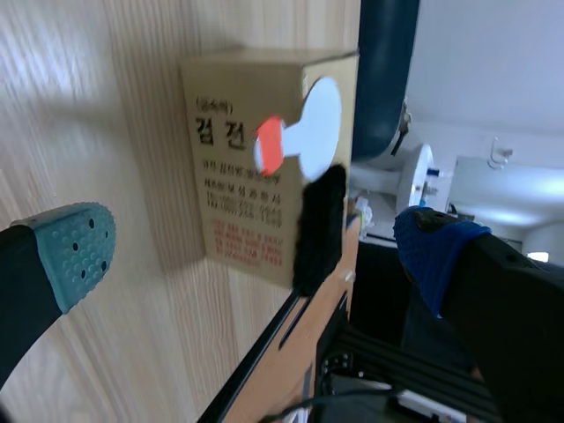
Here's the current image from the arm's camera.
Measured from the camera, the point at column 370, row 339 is 88.4 cm away.
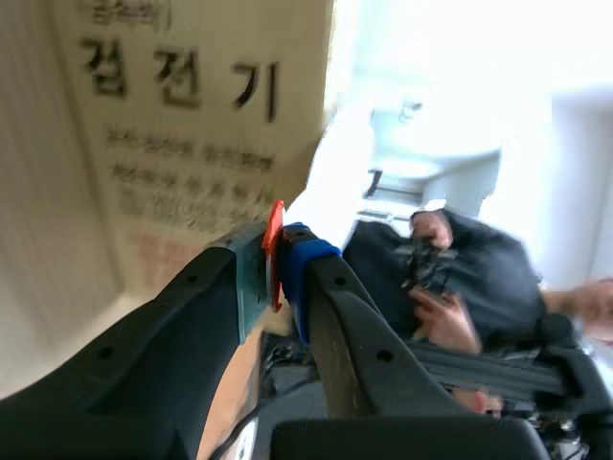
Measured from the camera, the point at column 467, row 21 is 185.1 cm away.
